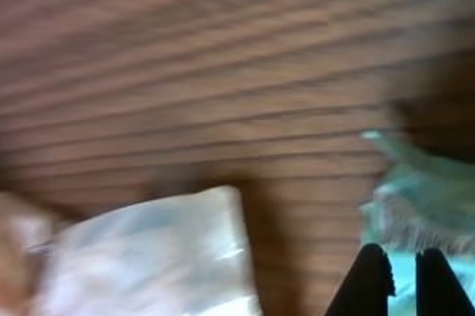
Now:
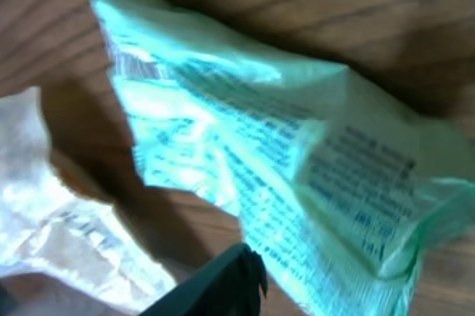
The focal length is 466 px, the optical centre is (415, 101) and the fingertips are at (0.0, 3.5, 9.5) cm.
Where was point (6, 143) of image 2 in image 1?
[183, 262]
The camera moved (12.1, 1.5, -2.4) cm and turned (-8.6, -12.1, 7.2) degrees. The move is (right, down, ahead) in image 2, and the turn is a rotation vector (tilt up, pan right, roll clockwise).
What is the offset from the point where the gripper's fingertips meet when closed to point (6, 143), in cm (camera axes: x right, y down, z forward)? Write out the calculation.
Same point in image 1: (183, 262)
Lens distortion: small
Without the rotation = (183, 262) rotated by (8.6, 12.1, -7.2) degrees = (317, 197)
Disparity in x = 317 - 6 = 311 px
Pixels from centre = 317 - 415 = -98 px
Depth = (focal length * move right - pixels from centre * move ahead) / disparity = (466 * 12.1 - (-98) * (-2.4)) / 311 = (5638.6 - 235.2) / 311 = 5403.4 / 311 = 17.4 cm
Right of the camera ~ -15.5 cm
Down from the camera ~ 1.6 cm
Offset = (right, down, depth) - fingertips = (-15.5, 1.6, 17.4) - (0.0, 3.5, 9.5) = (-15.5, -1.9, 7.9) cm
If I closed now, would that point be between the fingertips? no
